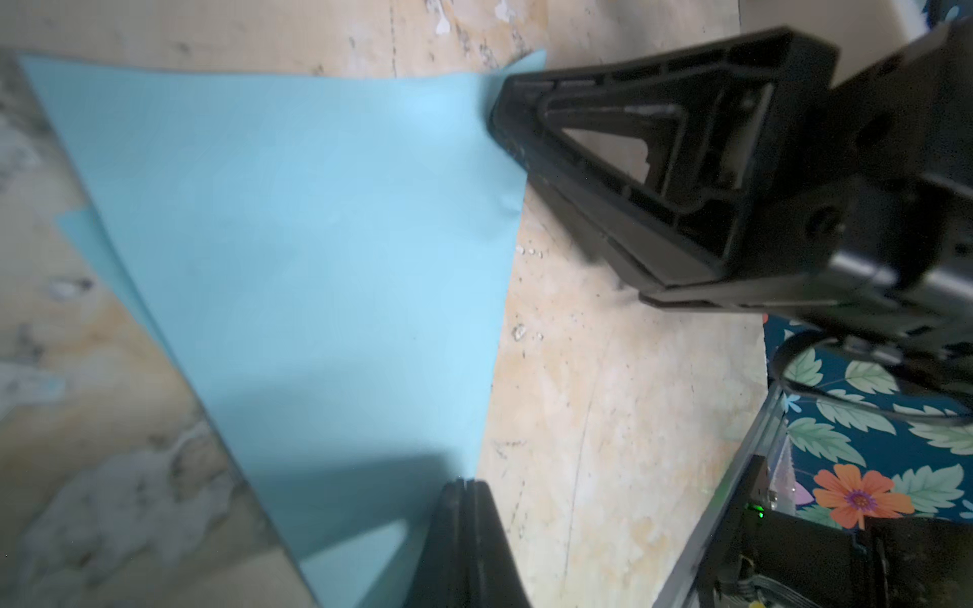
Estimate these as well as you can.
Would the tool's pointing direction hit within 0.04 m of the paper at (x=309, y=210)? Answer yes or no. No
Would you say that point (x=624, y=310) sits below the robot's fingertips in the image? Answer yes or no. No
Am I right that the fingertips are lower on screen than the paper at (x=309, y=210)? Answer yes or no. Yes
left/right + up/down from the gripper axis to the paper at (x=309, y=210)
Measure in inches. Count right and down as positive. (-1.4, -2.8)
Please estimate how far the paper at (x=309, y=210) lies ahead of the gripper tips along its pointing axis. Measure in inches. 0.6
